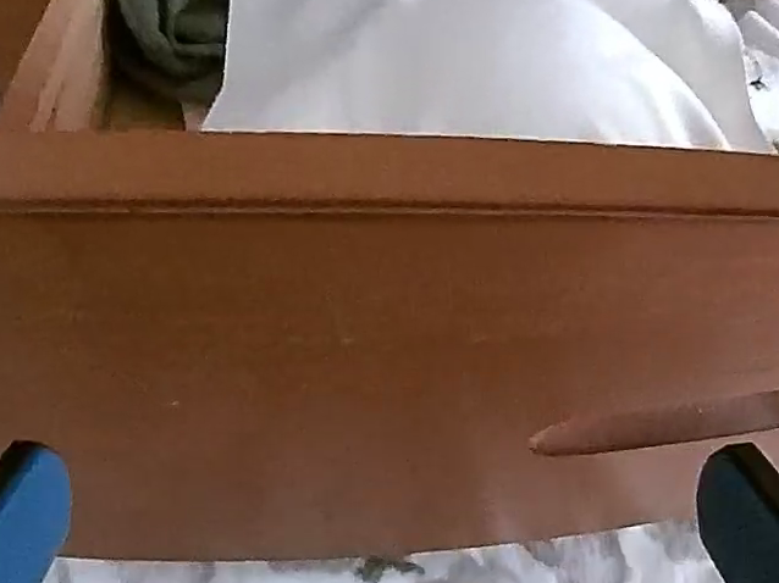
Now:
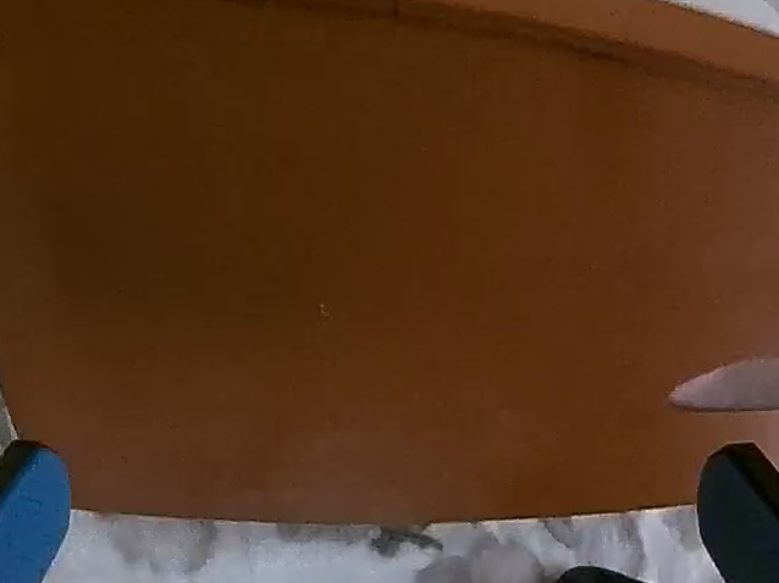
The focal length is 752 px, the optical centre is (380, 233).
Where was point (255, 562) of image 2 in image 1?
out of view
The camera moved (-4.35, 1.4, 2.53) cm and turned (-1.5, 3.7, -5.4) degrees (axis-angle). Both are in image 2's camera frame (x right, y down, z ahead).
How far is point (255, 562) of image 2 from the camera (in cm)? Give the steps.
Same point in image 1: out of view, so can't triangulate
Estimated depth: about 29.2 cm
